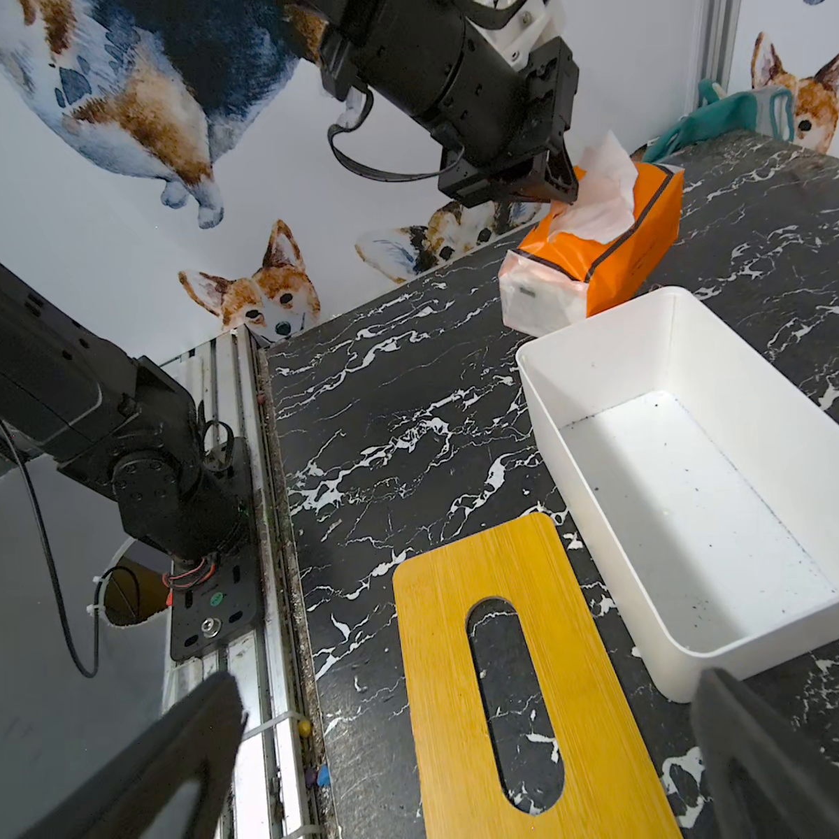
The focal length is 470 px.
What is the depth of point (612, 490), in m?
0.353
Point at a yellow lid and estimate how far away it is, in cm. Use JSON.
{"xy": [442, 655], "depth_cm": 30.6}
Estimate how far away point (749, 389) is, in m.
0.299
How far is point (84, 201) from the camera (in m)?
0.490
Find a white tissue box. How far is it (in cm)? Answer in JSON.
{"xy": [798, 435], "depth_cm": 26.8}
